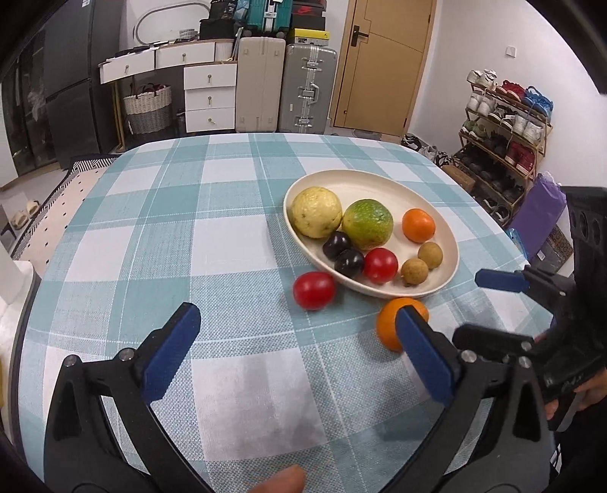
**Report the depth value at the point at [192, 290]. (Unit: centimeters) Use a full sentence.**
The point at [192, 290] lies at roughly 17.2 cm from the camera.

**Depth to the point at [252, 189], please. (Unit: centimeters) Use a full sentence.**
From the lens, the point at [252, 189] is about 28.7 cm away.

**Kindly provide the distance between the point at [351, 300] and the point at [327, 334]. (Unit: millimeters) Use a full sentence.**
Going straight from the point at [351, 300] to the point at [327, 334] covers 39 mm.

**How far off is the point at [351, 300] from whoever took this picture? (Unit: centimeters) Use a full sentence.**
The range from the camera to the point at [351, 300] is 18.6 cm.

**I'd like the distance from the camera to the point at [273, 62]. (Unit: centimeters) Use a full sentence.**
Seen from the camera, the point at [273, 62] lies at a depth of 115.9 cm.

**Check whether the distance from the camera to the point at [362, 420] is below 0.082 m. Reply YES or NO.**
NO

